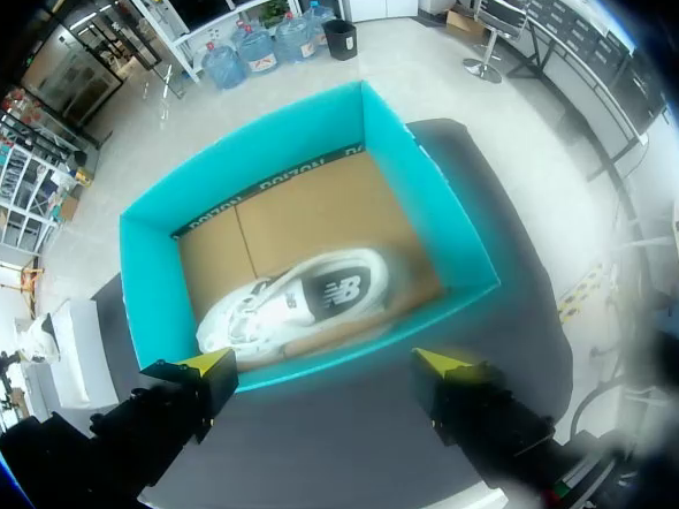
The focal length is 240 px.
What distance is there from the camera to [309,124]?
0.29 metres

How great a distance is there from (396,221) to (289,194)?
0.18m

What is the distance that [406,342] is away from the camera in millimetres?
325

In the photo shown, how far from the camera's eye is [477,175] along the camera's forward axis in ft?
1.21

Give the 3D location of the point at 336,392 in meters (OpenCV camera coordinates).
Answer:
(-0.002, 0.203, 0.319)

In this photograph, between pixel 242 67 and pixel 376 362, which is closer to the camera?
pixel 376 362

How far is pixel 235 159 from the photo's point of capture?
0.30m

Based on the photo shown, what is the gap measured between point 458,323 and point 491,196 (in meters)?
0.23

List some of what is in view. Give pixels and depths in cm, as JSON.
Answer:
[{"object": "teal box", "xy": [155, 295], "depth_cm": 28.4}]

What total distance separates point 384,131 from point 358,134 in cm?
8.1

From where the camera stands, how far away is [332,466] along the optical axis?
28.8 cm

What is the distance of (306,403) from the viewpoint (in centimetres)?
31.9

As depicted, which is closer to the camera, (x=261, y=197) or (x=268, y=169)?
(x=268, y=169)

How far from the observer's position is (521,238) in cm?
33.8

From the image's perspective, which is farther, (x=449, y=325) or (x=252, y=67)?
(x=252, y=67)

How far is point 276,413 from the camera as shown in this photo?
31.8cm

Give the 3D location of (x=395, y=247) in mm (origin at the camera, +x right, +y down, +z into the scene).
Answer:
(82, -11, 354)

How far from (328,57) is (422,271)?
2029mm
